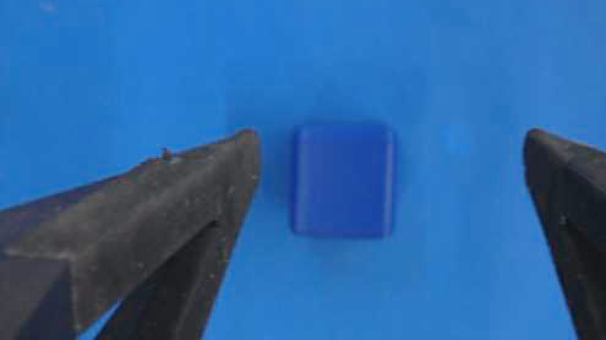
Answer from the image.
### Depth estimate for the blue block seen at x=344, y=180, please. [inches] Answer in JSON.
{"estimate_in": 11.4}

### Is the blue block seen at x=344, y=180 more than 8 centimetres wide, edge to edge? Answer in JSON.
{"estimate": false}

